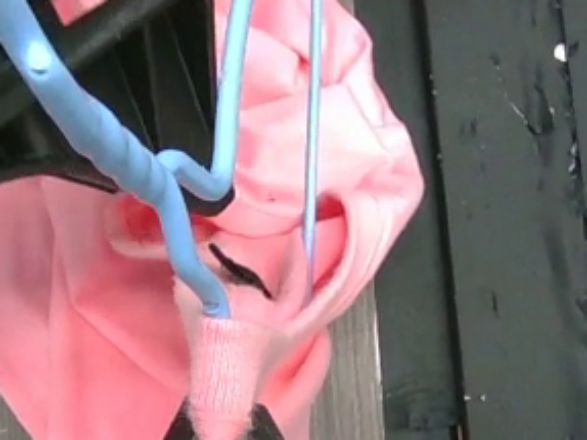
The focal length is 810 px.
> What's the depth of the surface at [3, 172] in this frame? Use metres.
0.185 m
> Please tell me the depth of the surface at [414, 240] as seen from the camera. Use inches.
14.5 in
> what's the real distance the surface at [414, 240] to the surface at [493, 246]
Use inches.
1.4 in
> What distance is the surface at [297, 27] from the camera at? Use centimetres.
35.3 cm
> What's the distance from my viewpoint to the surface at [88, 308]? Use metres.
0.333 m
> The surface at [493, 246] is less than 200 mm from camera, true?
no
